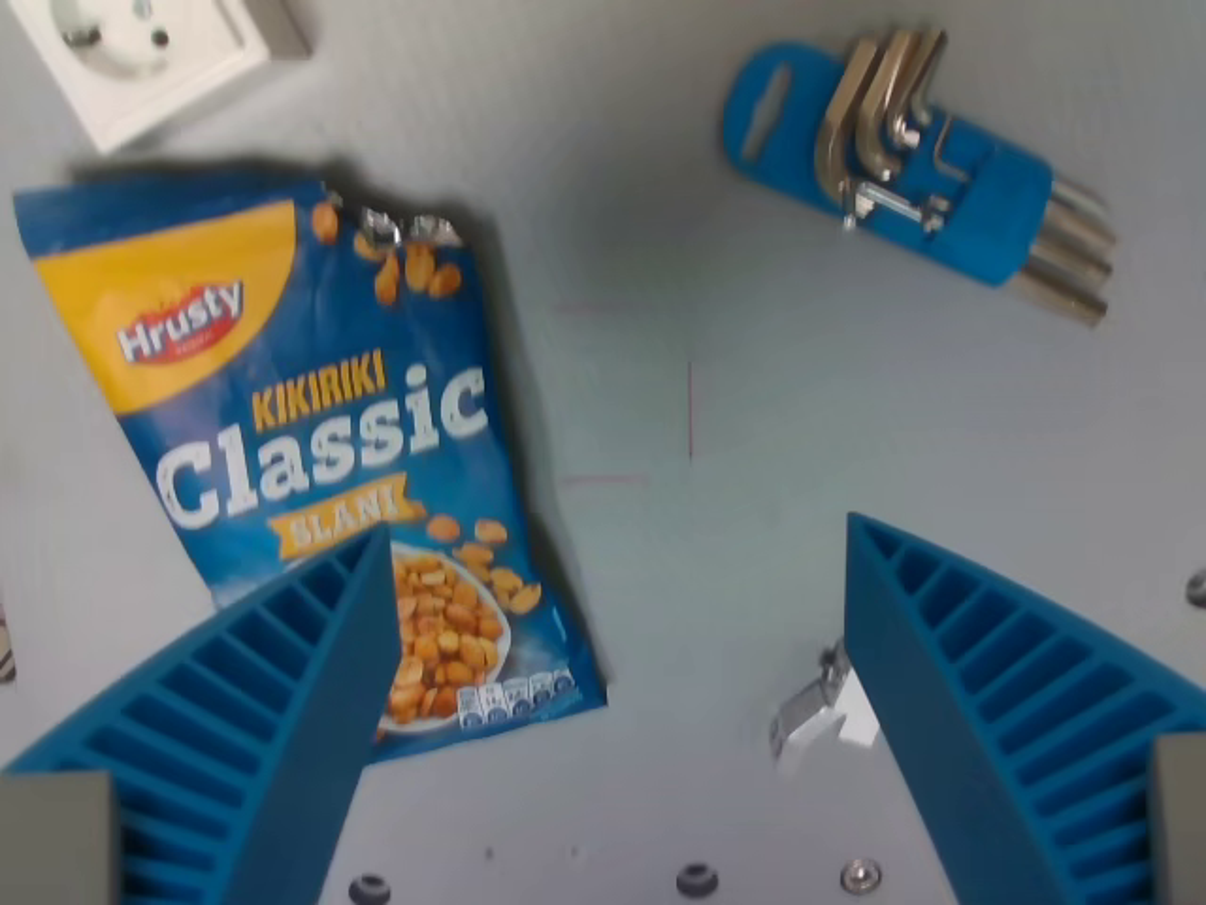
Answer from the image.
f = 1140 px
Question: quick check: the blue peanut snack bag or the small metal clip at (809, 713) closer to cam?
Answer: The blue peanut snack bag.

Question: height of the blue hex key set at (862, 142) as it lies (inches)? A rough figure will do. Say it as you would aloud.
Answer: One inch.

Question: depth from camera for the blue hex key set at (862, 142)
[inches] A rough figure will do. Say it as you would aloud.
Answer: Fifteen inches.

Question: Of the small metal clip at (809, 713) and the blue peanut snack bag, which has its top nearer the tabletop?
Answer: The small metal clip.

